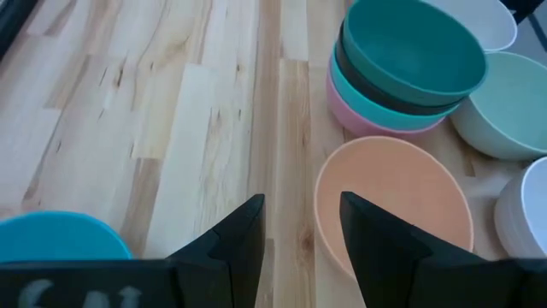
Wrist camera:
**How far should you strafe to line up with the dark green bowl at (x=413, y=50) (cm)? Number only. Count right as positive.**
16.2

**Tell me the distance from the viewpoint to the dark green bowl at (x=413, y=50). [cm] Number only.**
34.6

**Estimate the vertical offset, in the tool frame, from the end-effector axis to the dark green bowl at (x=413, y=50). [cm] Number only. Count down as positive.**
-6.4

